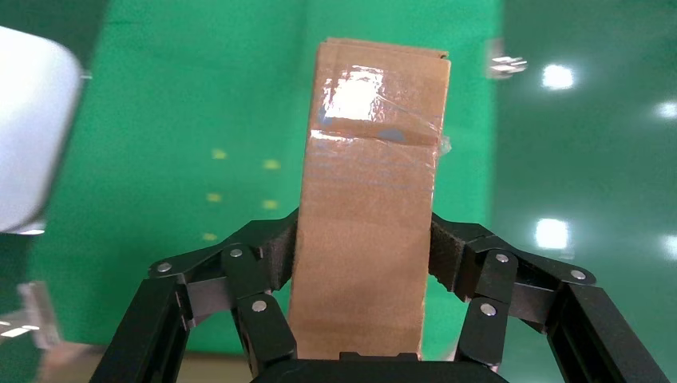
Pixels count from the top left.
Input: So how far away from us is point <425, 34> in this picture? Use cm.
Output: 60.1 centimetres
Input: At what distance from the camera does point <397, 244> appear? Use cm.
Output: 13.0 centimetres
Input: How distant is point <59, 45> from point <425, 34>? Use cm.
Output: 56.0 centimetres
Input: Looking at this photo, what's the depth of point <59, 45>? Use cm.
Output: 48.8 centimetres
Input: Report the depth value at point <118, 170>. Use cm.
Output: 46.9 centimetres
